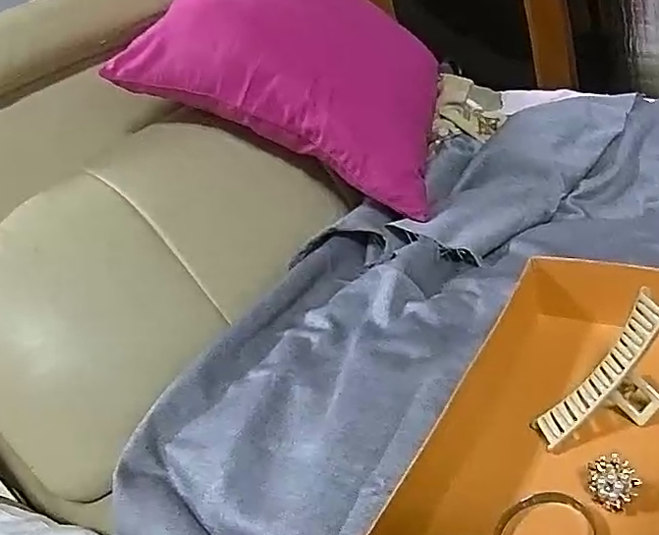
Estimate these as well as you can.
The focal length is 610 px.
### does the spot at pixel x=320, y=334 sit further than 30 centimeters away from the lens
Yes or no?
Yes

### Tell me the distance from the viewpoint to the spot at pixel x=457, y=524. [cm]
The camera sees the spot at pixel x=457, y=524 at a depth of 35.3 centimeters.

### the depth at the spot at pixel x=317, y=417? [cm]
Measured from the camera, the spot at pixel x=317, y=417 is 48.4 centimeters away.

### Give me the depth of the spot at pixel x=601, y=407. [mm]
In this image, the depth of the spot at pixel x=601, y=407 is roughly 392 millimeters.

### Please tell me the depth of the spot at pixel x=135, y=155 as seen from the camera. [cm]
The depth of the spot at pixel x=135, y=155 is 65.2 centimeters.

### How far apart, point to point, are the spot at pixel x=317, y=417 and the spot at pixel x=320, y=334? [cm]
The 3D distance between the spot at pixel x=317, y=417 and the spot at pixel x=320, y=334 comes to 11.6 centimeters.

